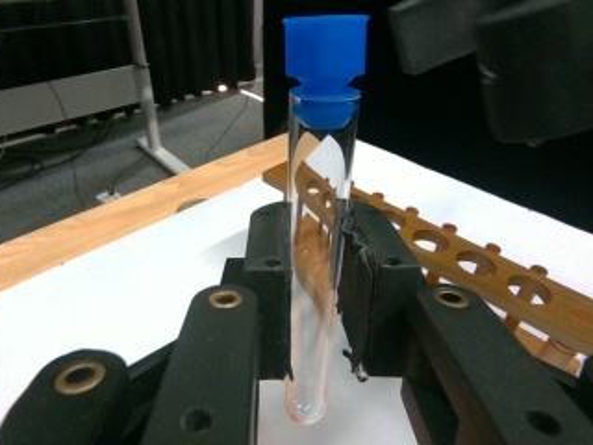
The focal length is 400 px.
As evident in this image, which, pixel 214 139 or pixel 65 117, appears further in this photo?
pixel 214 139

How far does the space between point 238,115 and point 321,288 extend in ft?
7.391

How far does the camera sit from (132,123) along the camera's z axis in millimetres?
2080

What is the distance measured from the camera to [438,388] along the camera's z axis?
2.77 inches

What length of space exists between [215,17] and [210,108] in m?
0.499

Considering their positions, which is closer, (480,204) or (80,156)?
(480,204)

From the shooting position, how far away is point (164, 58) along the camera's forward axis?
2109 mm

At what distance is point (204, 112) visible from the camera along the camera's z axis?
2.241 m

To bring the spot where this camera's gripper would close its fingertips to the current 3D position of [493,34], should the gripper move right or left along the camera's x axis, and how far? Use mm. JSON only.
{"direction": "right", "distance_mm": 41}

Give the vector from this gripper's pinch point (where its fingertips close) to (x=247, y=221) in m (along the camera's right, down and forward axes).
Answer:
(-0.054, -0.009, 0.294)

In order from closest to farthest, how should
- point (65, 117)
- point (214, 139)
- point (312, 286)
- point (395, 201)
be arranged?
1. point (312, 286)
2. point (395, 201)
3. point (65, 117)
4. point (214, 139)

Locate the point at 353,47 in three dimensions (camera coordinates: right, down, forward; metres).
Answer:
(0.009, -0.028, 0.066)

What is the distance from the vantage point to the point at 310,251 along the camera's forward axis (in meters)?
0.083

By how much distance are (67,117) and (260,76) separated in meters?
1.463

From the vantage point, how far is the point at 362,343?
0.079 m

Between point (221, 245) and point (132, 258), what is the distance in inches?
3.16

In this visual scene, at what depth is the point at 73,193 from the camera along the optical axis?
1.539 metres

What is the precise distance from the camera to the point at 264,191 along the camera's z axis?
45.5cm

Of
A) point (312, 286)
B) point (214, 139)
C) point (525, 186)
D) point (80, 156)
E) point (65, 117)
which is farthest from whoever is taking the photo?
point (214, 139)

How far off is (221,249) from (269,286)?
30.2 cm

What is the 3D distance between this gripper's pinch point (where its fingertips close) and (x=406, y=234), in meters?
0.162

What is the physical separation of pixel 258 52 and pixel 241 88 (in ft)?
0.826

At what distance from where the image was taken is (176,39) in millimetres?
2116

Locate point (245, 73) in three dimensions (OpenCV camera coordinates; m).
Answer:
(-0.331, -0.962, 2.581)

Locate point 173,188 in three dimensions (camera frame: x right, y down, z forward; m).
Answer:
(-0.152, -0.042, 0.488)

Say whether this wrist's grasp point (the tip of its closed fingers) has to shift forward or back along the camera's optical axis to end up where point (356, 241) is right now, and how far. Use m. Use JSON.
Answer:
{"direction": "back", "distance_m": 0.033}

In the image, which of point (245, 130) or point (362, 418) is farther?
point (245, 130)
